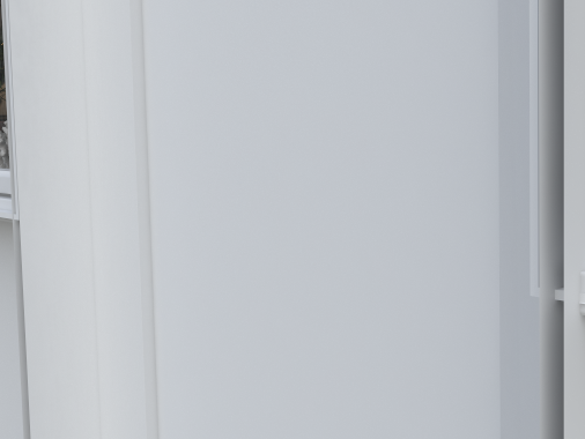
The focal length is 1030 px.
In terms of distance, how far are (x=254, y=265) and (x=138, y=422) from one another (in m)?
0.45

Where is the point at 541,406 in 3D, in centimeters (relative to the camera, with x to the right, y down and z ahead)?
(25, 19, 103)

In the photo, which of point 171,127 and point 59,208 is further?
point 59,208

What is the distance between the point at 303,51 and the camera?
4.92 feet

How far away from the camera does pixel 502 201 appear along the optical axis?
122 cm

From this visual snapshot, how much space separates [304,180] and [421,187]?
230mm

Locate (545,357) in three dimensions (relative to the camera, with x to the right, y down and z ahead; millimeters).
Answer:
(253, 138, 1030)

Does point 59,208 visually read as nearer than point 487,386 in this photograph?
No

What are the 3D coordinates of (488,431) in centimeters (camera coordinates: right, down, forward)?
(25, 27, 131)

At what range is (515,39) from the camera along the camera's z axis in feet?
3.88

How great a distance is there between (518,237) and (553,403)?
23 cm

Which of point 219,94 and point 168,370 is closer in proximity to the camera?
point 219,94

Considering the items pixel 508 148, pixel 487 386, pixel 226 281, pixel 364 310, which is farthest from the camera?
pixel 226 281

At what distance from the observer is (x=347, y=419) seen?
4.94 ft

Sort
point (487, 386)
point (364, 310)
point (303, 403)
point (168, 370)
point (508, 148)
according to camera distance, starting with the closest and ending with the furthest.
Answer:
point (508, 148)
point (487, 386)
point (364, 310)
point (303, 403)
point (168, 370)

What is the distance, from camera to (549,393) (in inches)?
41.0

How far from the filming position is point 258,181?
161 centimetres

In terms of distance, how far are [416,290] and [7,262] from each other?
1221mm

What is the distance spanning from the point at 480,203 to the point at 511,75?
18 centimetres

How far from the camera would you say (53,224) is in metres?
1.90

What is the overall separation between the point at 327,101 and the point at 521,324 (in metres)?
0.45

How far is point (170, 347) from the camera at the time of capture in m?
1.84

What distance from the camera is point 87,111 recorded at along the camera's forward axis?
1.93 meters
